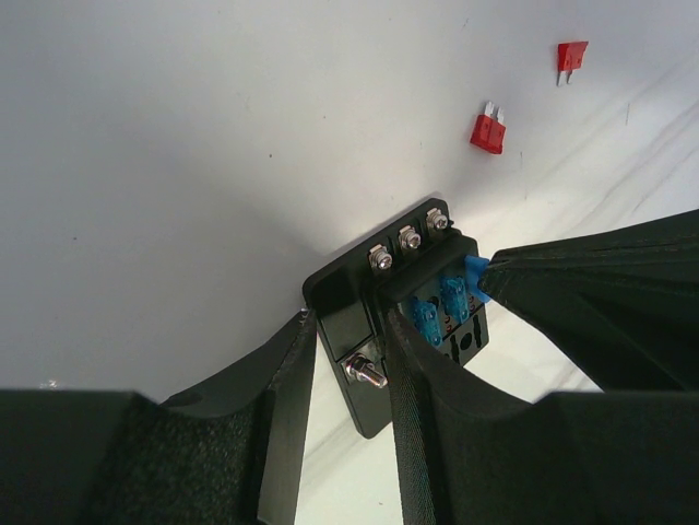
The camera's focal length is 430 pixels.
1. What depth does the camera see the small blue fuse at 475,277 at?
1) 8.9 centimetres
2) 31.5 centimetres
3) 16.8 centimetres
3)
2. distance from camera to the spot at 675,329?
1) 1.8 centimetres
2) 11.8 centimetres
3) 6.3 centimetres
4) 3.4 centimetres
2)
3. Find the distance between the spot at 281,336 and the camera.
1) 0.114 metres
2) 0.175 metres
1)
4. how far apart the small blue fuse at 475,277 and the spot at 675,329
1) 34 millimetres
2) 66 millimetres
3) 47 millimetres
2)
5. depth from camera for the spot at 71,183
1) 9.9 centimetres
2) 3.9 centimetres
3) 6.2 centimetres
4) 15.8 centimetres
1)
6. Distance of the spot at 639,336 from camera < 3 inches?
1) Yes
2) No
2)
